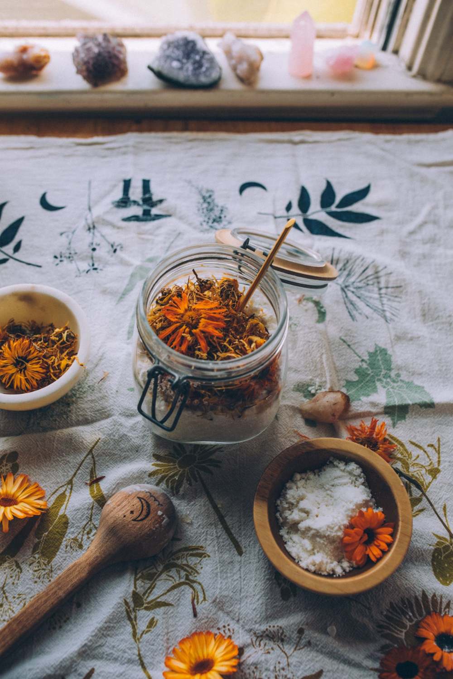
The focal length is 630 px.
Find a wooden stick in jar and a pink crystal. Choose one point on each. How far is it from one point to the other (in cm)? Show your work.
Wooden stick in jar: at (266, 264), depth ≈ 42.5 cm
Pink crystal: at (301, 46), depth ≈ 71.7 cm
Gap in the image plane ≈ 28.8 cm
Depth gap = 71.7 − 42.5 = 29.2 cm
Straight-line distance = √(gap in the image plane² + depth gap²) = √(28.8² + 29.2²) = 41.0 cm
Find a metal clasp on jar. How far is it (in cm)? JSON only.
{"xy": [179, 394], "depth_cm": 40.6}
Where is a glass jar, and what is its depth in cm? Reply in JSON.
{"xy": [210, 382], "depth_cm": 40.3}
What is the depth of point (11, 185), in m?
0.633
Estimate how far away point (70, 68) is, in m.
0.740
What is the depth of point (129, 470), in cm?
47.2
